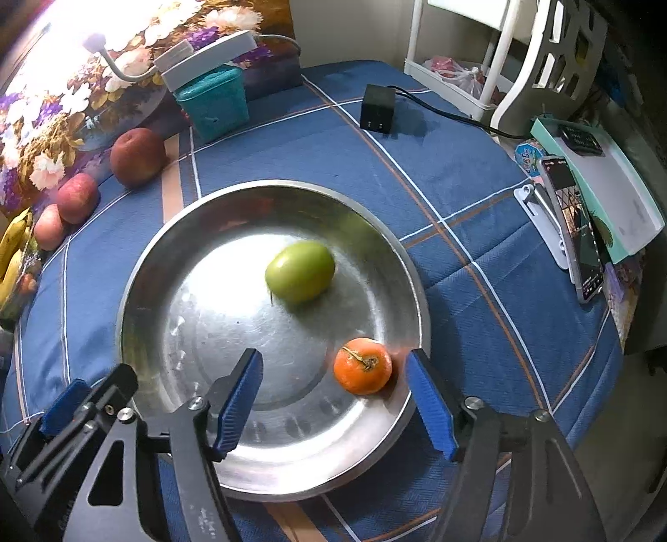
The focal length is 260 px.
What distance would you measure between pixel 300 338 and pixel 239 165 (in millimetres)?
197

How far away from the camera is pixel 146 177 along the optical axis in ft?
0.757

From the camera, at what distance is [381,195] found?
0.744 feet

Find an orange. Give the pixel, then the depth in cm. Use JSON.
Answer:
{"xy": [363, 366], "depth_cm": 14.5}

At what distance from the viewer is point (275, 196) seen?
19.6 cm

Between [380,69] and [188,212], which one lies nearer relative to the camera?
[188,212]

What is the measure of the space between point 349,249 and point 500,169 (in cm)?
24.1

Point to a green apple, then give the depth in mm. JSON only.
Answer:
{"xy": [300, 271], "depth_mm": 166}

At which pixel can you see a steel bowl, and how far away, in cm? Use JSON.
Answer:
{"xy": [142, 267], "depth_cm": 16.9}

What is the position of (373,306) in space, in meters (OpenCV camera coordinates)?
(0.030, 0.014, 0.187)

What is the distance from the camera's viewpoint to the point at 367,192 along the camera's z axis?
22.8 centimetres

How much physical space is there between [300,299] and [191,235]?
11.3 centimetres

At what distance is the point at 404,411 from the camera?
0.133 metres

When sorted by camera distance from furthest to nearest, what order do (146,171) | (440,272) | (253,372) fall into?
(146,171), (440,272), (253,372)

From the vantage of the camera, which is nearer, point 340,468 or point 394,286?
point 340,468

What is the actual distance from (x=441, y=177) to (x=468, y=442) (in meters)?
0.255

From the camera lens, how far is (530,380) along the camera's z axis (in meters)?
0.163

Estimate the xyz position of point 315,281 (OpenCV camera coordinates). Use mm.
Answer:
(-11, -4, 171)

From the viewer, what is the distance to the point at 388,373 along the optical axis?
0.491 feet

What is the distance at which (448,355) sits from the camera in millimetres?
175
